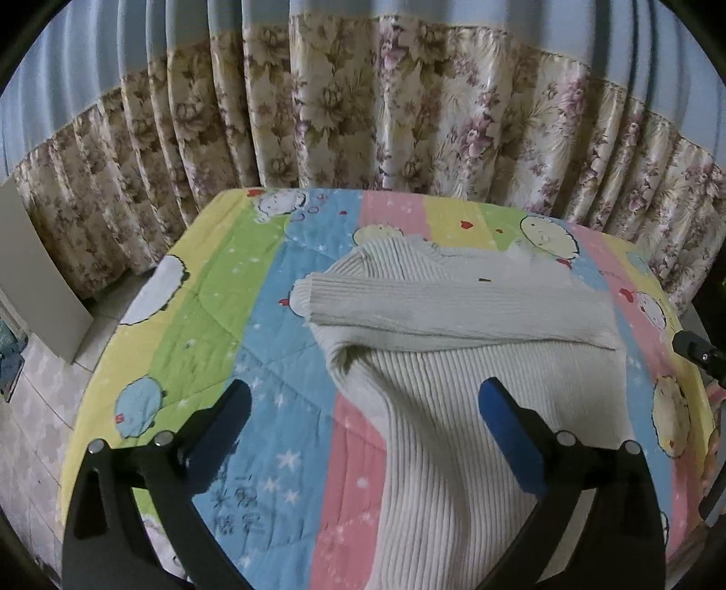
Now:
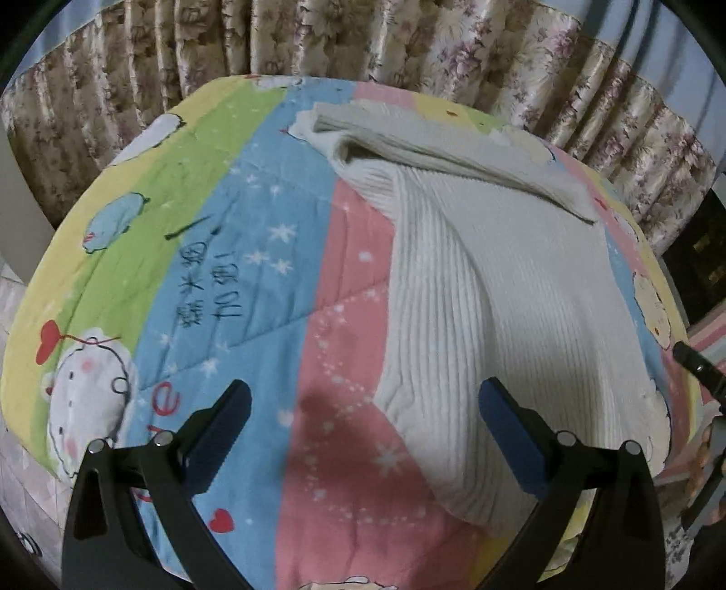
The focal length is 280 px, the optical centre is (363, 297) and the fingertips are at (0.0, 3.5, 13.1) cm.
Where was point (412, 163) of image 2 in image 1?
[414, 350]
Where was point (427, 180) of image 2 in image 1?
[431, 370]
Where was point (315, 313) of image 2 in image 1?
[321, 532]
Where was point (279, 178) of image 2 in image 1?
[283, 382]
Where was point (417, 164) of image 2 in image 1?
[420, 350]
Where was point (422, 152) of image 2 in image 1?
[425, 335]
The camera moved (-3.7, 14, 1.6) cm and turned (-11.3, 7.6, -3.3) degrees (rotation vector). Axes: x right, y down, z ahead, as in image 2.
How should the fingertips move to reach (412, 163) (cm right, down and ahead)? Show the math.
In image 1: (414, 350)
Lens distortion: too large to triangulate
Depth ≈ 26.4 cm
Right of the camera ≈ 5.1 cm
Down from the camera ≈ -14.0 cm
Offset = (right, down, depth) − fingertips = (5.1, -14.0, 26.4) − (0.0, 3.5, 13.1) = (5.1, -17.5, 13.3) cm
Would closing now pinch that exact spot? no
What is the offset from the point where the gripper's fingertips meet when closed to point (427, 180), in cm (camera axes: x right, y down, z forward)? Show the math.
In image 1: (431, 370)
Lens distortion: too large to triangulate
Depth ≈ 25.8 cm
Right of the camera ≈ 6.5 cm
Down from the camera ≈ -11.7 cm
Offset = (right, down, depth) − fingertips = (6.5, -11.7, 25.8) − (0.0, 3.5, 13.1) = (6.5, -15.2, 12.7) cm
Would closing now pinch that exact spot? no
